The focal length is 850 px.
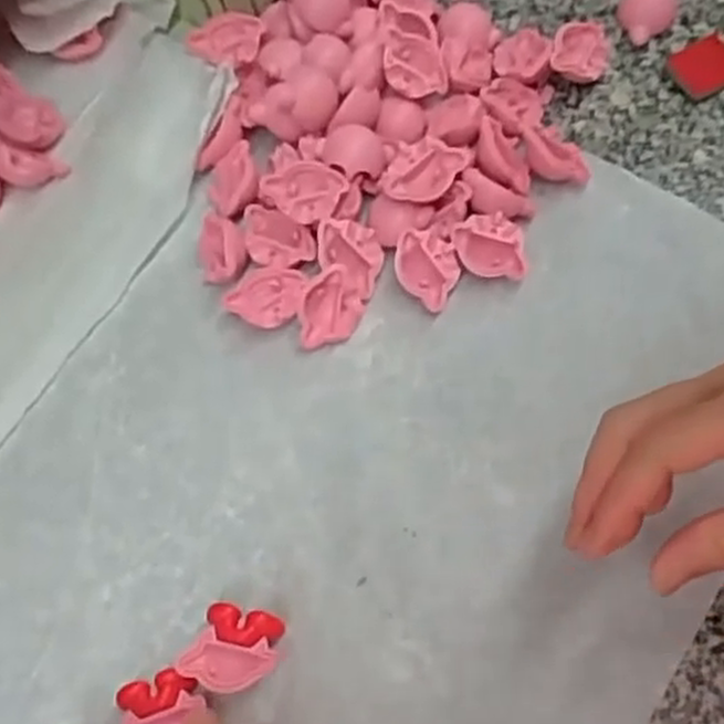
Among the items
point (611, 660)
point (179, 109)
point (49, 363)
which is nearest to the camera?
point (611, 660)

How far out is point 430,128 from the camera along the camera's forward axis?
42.8cm

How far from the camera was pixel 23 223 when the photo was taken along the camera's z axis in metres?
0.413

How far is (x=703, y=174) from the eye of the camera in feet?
1.335

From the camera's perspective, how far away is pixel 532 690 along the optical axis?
1.052ft

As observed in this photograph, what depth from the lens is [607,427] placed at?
0.951 feet

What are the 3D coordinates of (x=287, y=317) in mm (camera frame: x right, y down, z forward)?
(-33, -18, 387)

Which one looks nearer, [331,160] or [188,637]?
[188,637]

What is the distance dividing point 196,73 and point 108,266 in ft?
0.345

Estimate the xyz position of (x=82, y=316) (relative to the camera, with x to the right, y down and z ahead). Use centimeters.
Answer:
(-12.8, -1.9, 40.7)

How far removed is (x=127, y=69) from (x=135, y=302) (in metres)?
0.118

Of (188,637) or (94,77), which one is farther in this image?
(94,77)

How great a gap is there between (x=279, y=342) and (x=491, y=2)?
0.219 m

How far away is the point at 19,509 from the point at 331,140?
8.44 inches

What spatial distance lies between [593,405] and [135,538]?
20.7cm

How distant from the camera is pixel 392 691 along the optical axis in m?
0.326

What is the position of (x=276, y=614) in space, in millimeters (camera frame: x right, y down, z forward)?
(-35, 105, 344)

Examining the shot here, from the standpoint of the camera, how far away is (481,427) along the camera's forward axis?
37.0cm

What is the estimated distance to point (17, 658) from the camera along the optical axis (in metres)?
0.351

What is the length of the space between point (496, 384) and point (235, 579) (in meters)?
0.142

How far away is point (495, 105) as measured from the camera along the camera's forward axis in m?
0.409

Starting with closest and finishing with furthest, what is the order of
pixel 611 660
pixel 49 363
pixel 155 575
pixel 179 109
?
1. pixel 611 660
2. pixel 155 575
3. pixel 49 363
4. pixel 179 109

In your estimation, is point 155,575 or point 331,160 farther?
point 331,160
